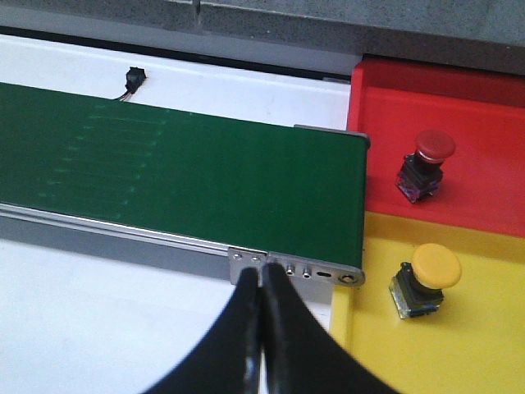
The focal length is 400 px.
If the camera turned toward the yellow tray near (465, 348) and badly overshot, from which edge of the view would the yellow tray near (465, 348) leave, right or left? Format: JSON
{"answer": "left"}

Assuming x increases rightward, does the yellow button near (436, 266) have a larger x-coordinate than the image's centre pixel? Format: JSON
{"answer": "yes"}

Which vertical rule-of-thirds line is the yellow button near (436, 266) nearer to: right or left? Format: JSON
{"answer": "right"}

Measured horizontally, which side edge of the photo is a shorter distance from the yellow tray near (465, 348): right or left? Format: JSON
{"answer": "right"}

